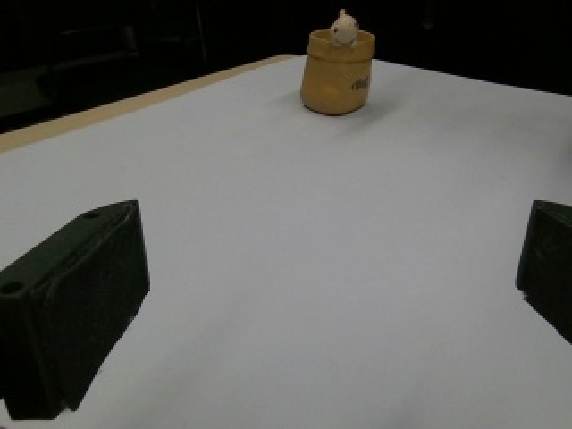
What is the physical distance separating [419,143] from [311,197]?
152 mm

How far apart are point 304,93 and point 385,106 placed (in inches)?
4.06

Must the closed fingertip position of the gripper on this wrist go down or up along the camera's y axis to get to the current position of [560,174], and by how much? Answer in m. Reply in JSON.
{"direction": "up", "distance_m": 0.039}

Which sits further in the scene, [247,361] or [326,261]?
[326,261]

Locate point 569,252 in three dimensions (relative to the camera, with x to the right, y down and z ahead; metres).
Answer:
(0.059, 0.008, 0.078)

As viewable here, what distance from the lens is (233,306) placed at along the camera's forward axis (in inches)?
8.49

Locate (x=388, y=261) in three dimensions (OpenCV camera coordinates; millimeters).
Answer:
(66, 30, 245)

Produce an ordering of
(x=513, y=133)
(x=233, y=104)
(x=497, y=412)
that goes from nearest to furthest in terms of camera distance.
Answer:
(x=497, y=412), (x=513, y=133), (x=233, y=104)

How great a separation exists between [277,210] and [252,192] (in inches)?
1.26

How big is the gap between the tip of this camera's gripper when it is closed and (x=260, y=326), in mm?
114

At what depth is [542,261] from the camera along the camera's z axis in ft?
0.28

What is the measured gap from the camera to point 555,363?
0.602 ft

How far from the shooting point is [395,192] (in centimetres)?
31.2

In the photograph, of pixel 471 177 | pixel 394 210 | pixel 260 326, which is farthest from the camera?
pixel 471 177

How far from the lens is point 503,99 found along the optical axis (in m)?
0.50

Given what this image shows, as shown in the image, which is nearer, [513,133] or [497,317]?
[497,317]

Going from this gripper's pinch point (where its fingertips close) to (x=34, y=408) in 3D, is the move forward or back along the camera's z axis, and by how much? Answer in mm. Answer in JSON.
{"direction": "back", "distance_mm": 47}

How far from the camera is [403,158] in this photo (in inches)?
14.17

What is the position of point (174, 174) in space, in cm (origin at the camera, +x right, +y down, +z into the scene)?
(-9.4, -3.4, 33.4)

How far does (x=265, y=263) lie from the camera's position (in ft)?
0.80

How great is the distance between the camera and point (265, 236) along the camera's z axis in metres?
0.27

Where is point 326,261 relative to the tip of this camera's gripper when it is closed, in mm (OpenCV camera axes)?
(10, 28, 134)

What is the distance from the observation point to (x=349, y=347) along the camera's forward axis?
193mm

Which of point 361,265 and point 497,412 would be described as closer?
point 497,412

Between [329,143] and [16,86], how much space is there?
61.20 inches

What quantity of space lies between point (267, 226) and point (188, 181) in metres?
0.09

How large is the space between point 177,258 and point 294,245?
0.244 ft
